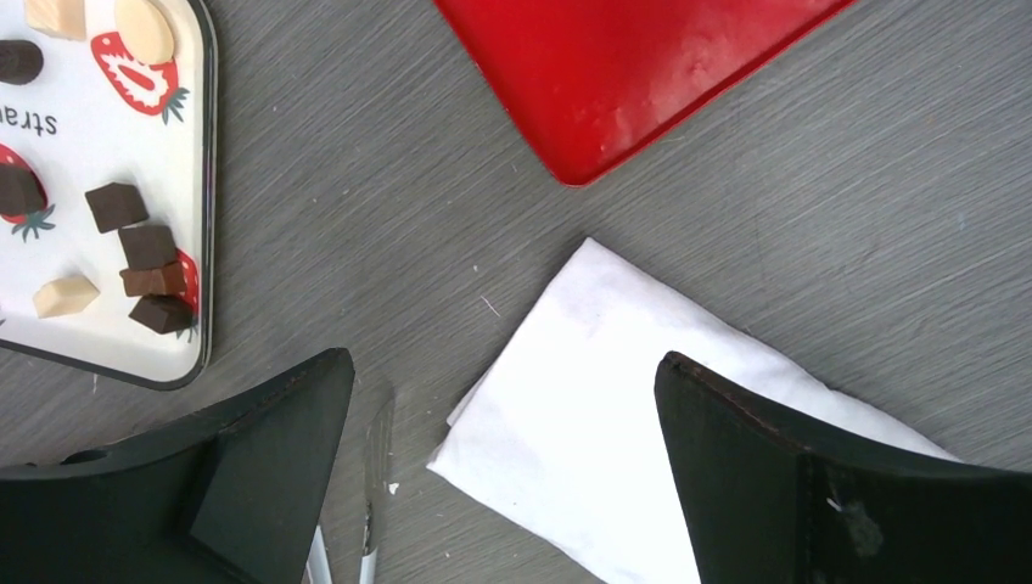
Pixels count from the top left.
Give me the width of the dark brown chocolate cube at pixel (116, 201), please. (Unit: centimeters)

3.1 centimeters

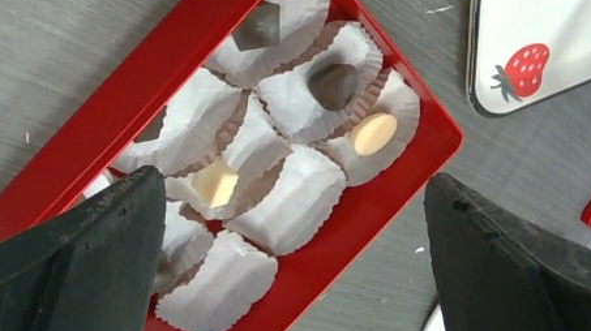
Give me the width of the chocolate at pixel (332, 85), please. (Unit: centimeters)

3.2 centimeters

